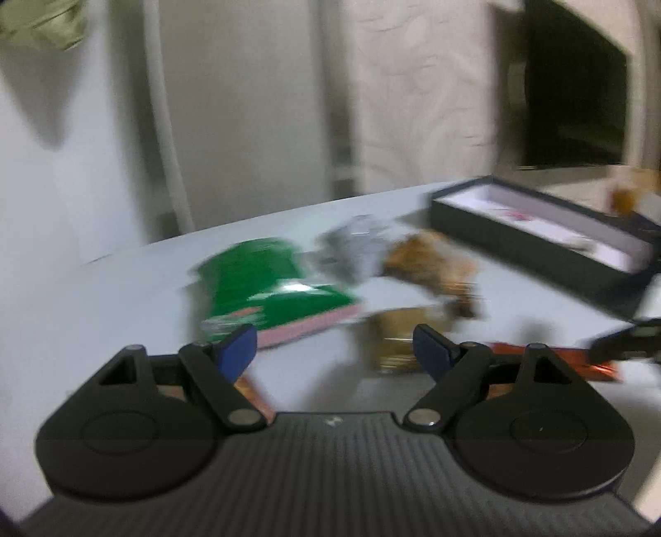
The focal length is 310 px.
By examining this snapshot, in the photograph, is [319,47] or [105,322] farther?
[319,47]

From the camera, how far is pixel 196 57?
14.99 inches

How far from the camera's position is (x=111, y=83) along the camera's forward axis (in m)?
0.38

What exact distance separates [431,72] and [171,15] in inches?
20.86

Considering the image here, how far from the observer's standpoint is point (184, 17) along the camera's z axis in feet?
1.11

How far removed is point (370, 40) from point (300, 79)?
186mm

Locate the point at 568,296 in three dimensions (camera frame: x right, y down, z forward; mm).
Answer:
(230, 40, 234)

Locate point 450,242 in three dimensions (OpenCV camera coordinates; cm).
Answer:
(13.8, -1.5, 34.6)

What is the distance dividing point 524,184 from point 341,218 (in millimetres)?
700

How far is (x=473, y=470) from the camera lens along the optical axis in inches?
1.61

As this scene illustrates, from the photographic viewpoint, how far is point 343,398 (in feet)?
0.57

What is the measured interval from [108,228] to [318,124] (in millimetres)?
459

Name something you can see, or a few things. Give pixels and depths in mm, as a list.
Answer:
- green bag (269, 285): 198 mm
- dark TV (578, 108): 629 mm

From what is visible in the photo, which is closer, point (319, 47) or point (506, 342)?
point (506, 342)

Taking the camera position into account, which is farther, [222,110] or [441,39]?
[441,39]

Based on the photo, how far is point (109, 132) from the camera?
1.364 ft

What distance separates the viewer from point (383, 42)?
50.4 centimetres

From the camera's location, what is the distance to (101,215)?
47.3 centimetres
